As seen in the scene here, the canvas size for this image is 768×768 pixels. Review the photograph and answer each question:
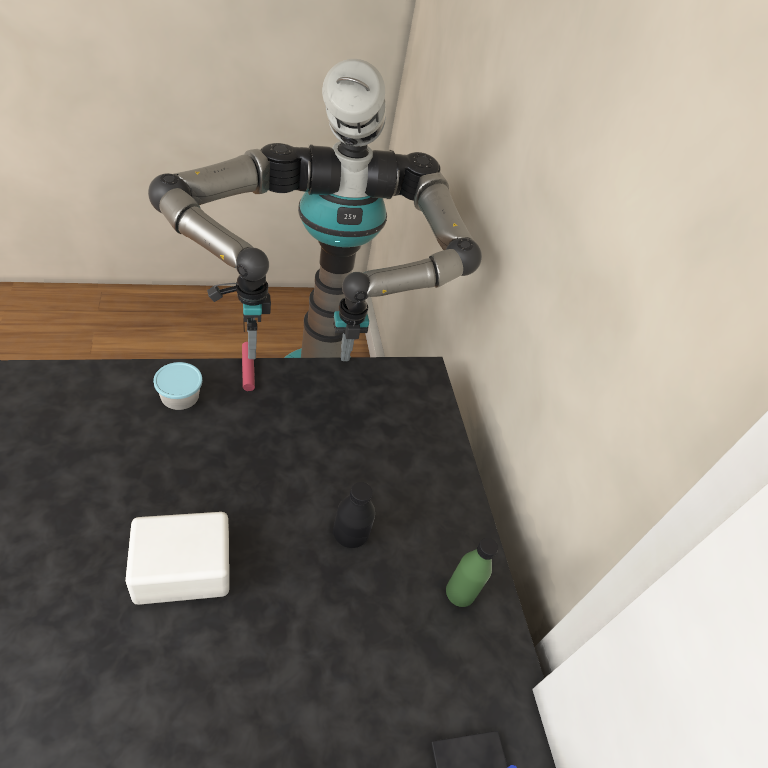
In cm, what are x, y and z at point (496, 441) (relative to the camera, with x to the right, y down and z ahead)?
(28.8, 14.7, 158.6)

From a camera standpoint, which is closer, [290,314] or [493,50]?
[493,50]

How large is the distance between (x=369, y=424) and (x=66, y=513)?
2.172 ft

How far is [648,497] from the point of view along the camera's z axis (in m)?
1.006

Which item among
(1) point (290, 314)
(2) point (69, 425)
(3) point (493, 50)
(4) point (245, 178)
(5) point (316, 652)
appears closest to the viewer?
(5) point (316, 652)

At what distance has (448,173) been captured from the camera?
6.226ft

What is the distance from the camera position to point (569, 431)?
1.239m

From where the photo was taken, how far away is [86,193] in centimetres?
252.7

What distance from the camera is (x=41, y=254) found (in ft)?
8.866

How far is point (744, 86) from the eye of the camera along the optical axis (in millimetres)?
804

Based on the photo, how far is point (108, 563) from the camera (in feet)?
3.795

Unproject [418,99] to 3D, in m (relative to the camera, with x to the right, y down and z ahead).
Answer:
(0.121, -1.002, 2.183)

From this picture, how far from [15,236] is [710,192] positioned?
8.828 feet

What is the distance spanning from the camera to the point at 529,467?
1.410m

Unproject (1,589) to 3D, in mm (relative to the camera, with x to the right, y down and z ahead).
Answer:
(-675, 363, 1095)

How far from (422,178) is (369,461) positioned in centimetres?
71.8

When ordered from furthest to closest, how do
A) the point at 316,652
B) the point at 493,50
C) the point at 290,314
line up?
the point at 290,314
the point at 493,50
the point at 316,652

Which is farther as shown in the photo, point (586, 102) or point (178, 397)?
point (178, 397)

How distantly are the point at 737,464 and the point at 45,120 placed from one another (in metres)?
2.515

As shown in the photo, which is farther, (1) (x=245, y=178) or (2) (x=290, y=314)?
(2) (x=290, y=314)

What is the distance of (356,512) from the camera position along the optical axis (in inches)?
46.41

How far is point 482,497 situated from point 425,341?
86.5 centimetres

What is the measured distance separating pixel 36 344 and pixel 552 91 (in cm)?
224.7
